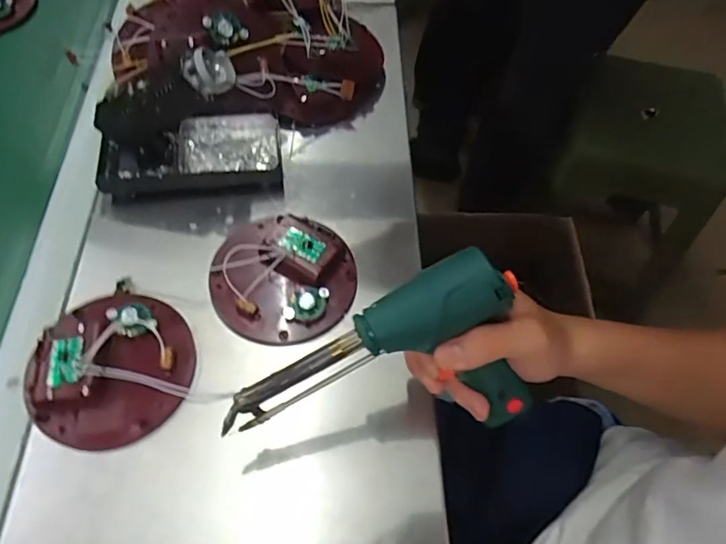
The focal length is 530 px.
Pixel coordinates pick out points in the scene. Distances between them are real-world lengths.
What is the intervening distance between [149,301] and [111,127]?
154mm

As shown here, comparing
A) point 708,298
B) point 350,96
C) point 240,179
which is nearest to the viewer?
point 240,179

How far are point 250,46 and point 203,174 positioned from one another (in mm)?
132

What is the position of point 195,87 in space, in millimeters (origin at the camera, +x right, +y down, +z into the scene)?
(-137, -151, 432)

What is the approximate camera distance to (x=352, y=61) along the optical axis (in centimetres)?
58.0

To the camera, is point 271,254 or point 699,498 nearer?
point 699,498

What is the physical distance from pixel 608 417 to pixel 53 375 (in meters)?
0.507

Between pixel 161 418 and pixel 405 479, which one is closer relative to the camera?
pixel 161 418

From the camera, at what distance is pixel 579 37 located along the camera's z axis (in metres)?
1.040

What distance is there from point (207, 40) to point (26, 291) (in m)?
0.275

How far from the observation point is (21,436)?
38.8 centimetres

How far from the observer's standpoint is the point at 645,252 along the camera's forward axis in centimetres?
147.1

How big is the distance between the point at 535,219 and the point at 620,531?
0.687m

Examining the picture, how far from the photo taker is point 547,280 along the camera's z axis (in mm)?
946

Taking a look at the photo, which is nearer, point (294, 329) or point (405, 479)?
point (294, 329)

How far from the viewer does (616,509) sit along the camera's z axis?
1.266ft

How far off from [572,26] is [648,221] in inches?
25.06

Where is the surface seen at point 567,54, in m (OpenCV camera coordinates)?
(0.418, -0.445, 1.083)

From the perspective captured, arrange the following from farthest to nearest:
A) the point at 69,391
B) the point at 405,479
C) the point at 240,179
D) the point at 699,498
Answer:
the point at 405,479 → the point at 240,179 → the point at 69,391 → the point at 699,498

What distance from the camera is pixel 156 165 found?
1.673 feet

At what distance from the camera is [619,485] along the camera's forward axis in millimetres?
442

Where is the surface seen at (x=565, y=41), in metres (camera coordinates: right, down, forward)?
(0.402, -0.458, 1.048)

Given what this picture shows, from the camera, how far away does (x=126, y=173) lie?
502 millimetres
